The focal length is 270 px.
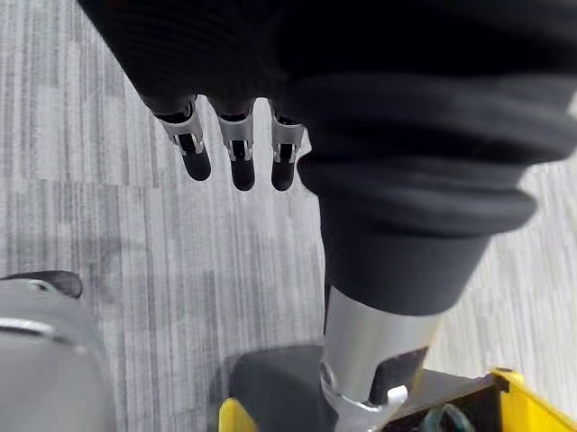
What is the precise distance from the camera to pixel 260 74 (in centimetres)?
6.3

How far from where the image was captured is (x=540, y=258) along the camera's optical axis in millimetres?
1141

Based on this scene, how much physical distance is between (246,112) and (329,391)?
0.145 metres

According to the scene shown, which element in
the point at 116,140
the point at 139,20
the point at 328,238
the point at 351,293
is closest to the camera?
the point at 139,20

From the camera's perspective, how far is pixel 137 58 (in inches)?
2.50

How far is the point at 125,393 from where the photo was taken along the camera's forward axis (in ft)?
1.582

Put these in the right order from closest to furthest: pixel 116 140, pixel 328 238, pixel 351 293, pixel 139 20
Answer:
pixel 139 20, pixel 328 238, pixel 351 293, pixel 116 140

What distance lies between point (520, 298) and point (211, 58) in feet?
4.430

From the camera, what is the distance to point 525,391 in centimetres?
36.5

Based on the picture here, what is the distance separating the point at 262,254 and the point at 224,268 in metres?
0.092

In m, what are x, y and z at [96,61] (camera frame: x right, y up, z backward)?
(-0.372, 0.306, -0.509)

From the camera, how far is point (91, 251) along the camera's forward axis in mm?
478

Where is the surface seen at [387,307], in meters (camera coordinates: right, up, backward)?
(0.032, -0.029, -0.096)

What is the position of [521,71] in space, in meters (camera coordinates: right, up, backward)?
(0.049, 0.033, -0.058)

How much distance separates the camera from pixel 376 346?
0.108 m

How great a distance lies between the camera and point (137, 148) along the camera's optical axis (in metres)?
0.528

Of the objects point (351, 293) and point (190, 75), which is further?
point (351, 293)

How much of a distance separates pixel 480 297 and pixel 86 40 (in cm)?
125.7

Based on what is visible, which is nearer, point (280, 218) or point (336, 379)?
point (336, 379)

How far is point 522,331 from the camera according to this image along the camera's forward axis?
1021 mm

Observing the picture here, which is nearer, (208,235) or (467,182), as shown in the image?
(467,182)

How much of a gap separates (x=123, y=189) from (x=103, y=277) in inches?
6.42

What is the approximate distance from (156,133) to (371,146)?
59.6 cm
